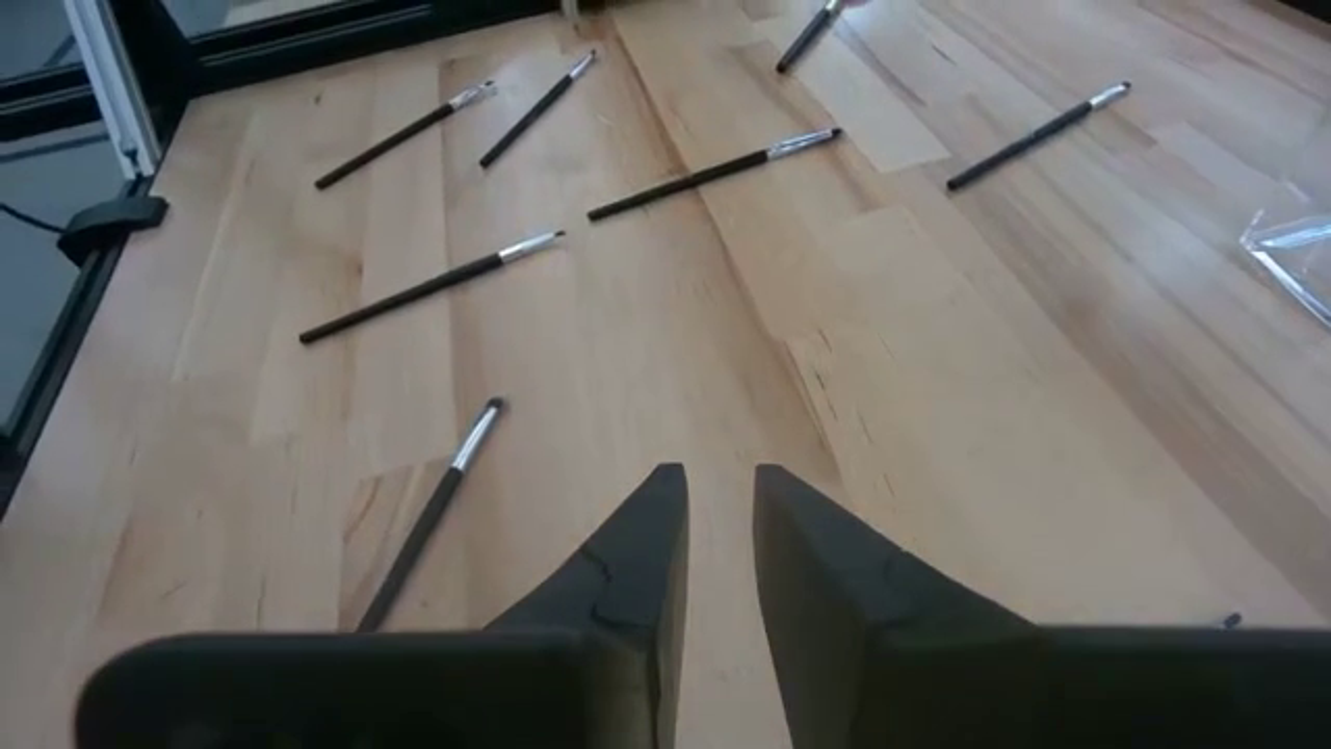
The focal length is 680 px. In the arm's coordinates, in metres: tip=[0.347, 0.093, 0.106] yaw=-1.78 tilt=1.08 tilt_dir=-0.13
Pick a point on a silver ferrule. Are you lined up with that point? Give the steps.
Silver ferrule: at (487, 417)
Going straight down, the gripper lands at: (755, 709)
Error right in the picture ≈ -0.101 m
Error up in the picture ≈ 0.115 m
Picture right, in the arm's axes = (cos(yaw), sin(yaw)) = (cos(-1.78), sin(-1.78)) = (-0.208, -0.978)
Picture up, in the arm's axes = (-sin(yaw), cos(yaw)) = (0.978, -0.208)
Move = error right × picture right + error up × picture up = -0.101 × (-0.208, -0.978) + 0.115 × (0.978, -0.208) = (0.133, 0.075) m
New position = tip + move = (0.347, 0.093) + (0.133, 0.075) = (0.480, 0.168) m
Distance to move = √(0.133² + 0.075²) = 0.153 m
Lined up (within 0.02 m)? 0.153 ≥ 0.02, so no
